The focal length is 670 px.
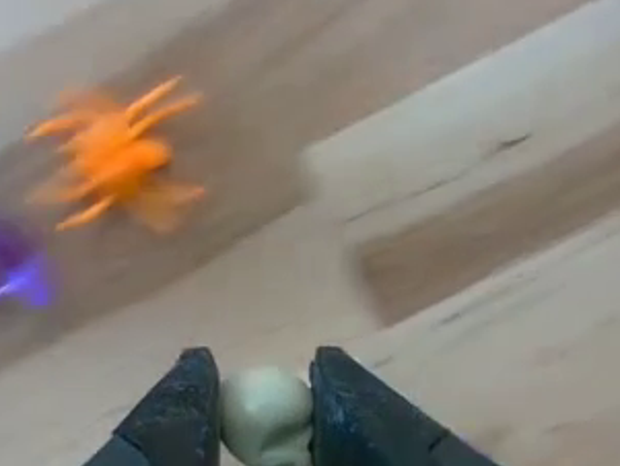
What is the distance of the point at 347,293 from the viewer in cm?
14.7

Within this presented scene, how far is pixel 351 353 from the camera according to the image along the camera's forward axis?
0.149 metres

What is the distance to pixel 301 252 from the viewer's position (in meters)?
0.143

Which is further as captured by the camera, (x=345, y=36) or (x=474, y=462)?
(x=345, y=36)

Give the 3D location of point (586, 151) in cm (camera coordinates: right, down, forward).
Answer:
(5.7, -1.7, 15.3)

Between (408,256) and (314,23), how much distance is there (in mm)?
52

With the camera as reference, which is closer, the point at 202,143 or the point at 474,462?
the point at 474,462

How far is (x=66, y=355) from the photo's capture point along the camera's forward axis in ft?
0.442

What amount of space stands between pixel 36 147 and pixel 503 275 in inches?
4.06

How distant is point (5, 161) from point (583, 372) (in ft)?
0.447

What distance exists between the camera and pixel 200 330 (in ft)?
0.461

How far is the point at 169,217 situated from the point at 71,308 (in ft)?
0.093

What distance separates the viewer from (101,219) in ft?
0.432

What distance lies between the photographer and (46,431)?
13.6cm

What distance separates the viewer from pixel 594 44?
149 mm

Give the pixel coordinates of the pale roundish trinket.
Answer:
[262,407]

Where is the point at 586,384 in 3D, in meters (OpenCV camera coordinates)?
(0.063, 0.035, 0.164)

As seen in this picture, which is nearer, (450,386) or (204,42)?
(204,42)
